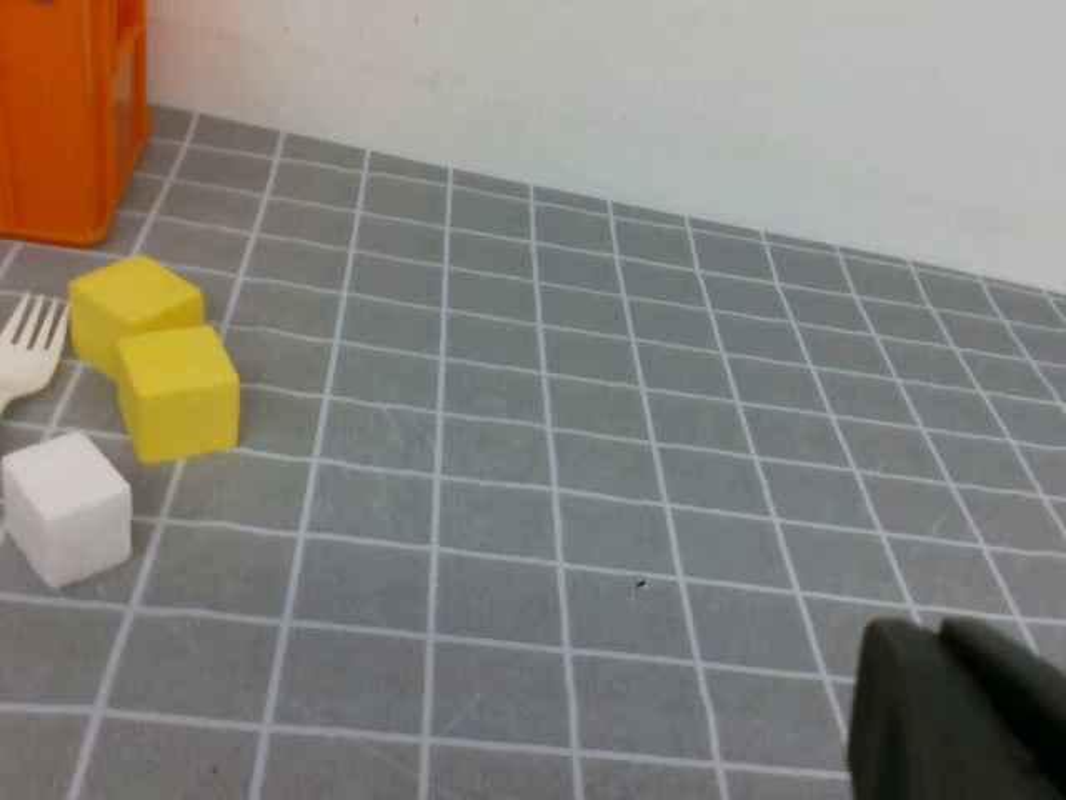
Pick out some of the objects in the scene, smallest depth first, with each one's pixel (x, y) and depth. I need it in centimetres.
1. white cube: [69, 509], 30.5 cm
2. yellow cube: [180, 387], 35.6 cm
3. yellow cube: [134, 295], 38.7 cm
4. orange plastic bin: [75, 120], 42.0 cm

